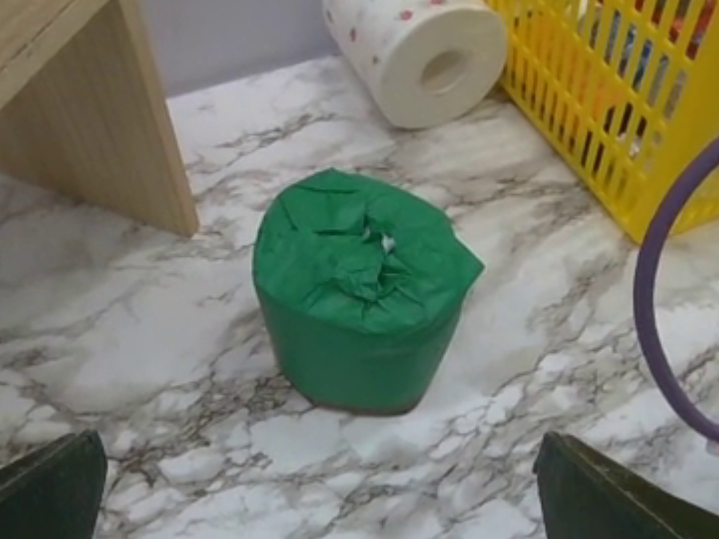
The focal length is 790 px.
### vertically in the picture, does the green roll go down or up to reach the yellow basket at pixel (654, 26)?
Up

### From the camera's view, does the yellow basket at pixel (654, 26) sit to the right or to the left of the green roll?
Right

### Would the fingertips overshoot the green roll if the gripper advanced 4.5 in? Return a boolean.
False

